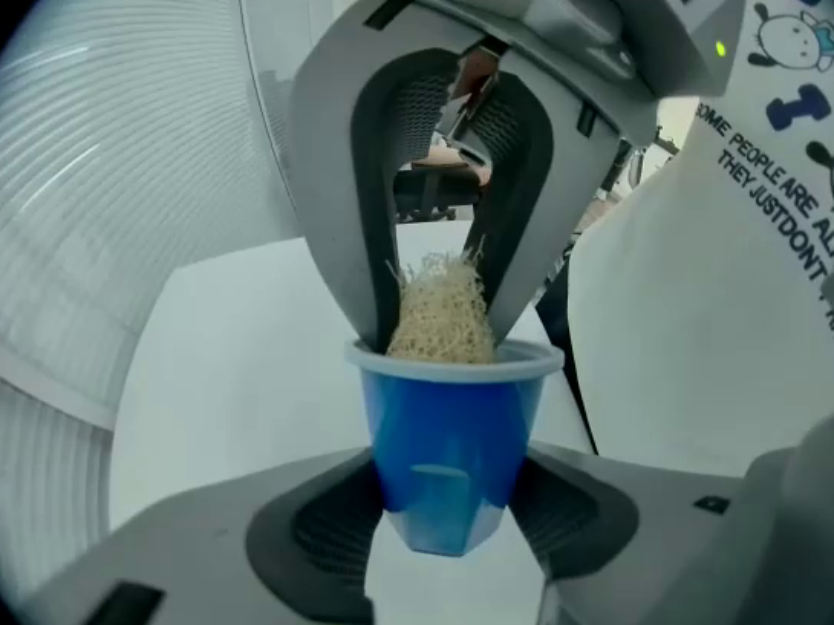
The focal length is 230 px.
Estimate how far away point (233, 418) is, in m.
0.17
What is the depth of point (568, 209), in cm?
6.3
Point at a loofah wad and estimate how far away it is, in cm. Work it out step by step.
Position in the image: (444, 325)
Opposite edges: (400, 309), (485, 309)
Apparent size = 485 - 400 = 85 px
Actual size: about 2.6 cm
Distance from the camera = focal length * actual size / apparent size = 230 * 2.6 / 85 = 7.0 cm
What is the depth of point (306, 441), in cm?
17.1
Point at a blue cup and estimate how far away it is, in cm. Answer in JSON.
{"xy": [450, 429], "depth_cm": 6.3}
